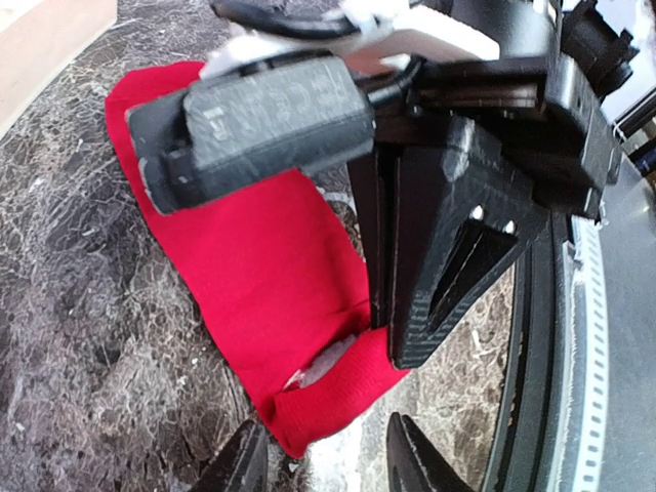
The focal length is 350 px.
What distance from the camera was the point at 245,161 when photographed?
0.064m

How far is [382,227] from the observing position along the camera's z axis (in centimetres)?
11.4

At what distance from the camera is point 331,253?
156 millimetres

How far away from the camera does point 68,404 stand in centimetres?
9.7

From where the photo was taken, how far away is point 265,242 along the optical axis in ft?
0.488

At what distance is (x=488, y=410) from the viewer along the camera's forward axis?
15.5 cm

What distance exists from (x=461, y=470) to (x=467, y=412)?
30 millimetres

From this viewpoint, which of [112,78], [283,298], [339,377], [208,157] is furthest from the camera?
[112,78]

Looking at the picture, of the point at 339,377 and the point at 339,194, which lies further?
the point at 339,194

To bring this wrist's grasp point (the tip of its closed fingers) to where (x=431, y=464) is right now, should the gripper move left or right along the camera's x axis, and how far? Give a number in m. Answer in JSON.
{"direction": "right", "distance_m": 0.021}

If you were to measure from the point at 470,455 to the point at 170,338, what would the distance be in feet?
0.488

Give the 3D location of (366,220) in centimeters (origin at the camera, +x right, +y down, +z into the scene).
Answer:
(1.6, -0.9, 12.0)

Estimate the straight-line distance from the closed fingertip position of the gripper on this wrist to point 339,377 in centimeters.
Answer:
2.9

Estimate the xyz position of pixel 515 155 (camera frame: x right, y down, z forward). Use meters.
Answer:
(0.057, -0.027, 0.089)

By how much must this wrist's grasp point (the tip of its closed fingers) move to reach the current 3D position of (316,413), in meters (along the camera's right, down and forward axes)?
(-0.003, 0.006, 0.024)

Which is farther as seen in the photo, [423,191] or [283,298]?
[283,298]

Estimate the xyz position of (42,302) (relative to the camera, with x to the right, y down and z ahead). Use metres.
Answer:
(-0.109, 0.022, 0.108)

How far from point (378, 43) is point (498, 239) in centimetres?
8.0

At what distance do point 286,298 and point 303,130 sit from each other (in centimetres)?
8.6

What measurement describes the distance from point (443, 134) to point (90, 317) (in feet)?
0.446

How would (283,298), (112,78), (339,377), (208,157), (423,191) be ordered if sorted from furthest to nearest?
1. (112,78)
2. (283,298)
3. (339,377)
4. (423,191)
5. (208,157)

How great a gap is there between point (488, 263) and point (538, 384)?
4.73 inches

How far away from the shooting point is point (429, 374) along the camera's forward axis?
0.153 meters

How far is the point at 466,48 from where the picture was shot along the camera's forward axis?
0.243 feet

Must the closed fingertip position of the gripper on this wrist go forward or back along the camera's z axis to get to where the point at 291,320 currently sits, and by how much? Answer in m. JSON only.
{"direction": "forward", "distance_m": 0.047}

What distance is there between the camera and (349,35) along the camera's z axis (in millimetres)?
62

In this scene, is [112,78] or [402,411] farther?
[112,78]
